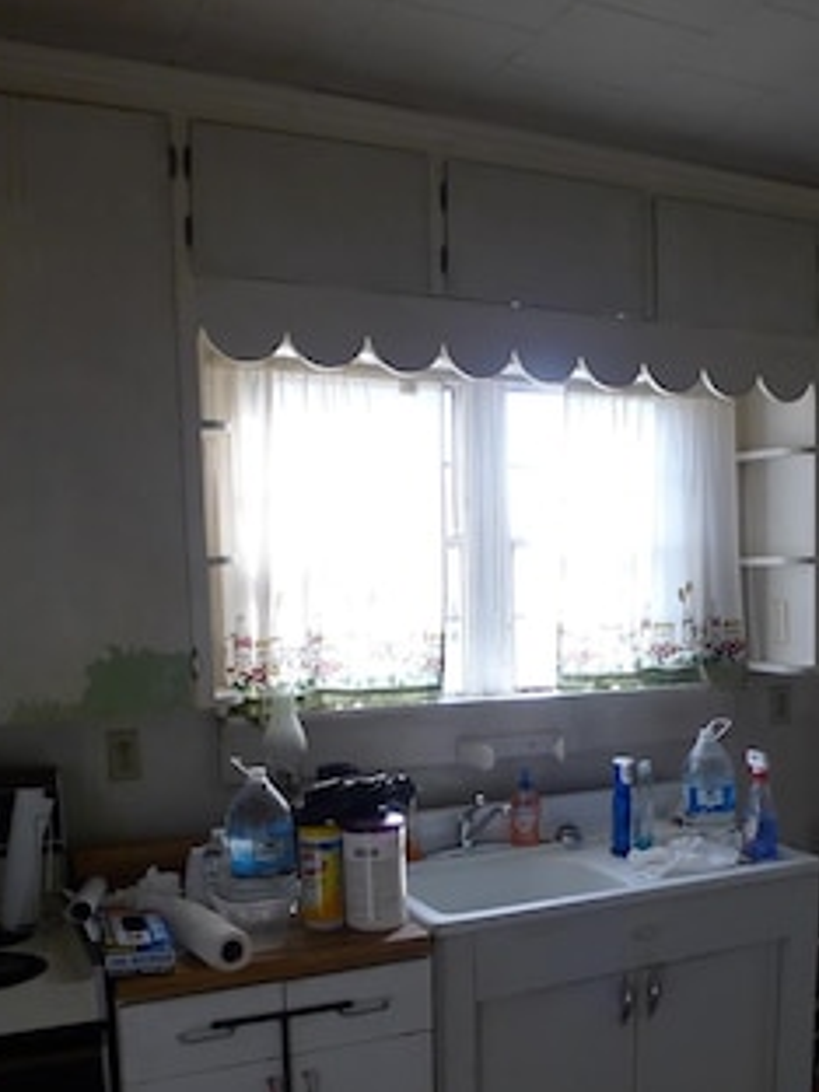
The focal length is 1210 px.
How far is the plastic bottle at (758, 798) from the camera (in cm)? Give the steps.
Edge pixels: (759, 748), (759, 862)
Physical size ≈ 26.6 cm
Size in the image = 862 − 748 = 114 px
Depth = focal length × physical size / size in the image = 1210 × 26.6 / 114 = 282.3 cm
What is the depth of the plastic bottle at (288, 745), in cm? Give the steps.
Edge pixels: (272, 692), (299, 791)
Physical size ≈ 22.2 cm
Size in the image = √((299 − 272)² + (791 − 692)²) = 103 px
Depth = focal length × physical size / size in the image = 1210 × 22.2 / 103 = 260.8 cm
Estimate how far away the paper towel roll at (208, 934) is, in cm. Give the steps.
Edge pixels: (155, 900), (247, 964)
Physical size ≈ 19.7 cm
Size in the image = √((247 − 155)² + (964 − 900)²) = 112 px
Depth = focal length × physical size / size in the image = 1210 × 19.7 / 112 = 212.8 cm
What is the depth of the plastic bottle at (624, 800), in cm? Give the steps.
Edge pixels: (623, 754), (621, 858)
Physical size ≈ 24.5 cm
Size in the image = √((623 − 621)² + (858 − 754)²) = 104 px
Depth = focal length × physical size / size in the image = 1210 × 24.5 / 104 = 285.0 cm
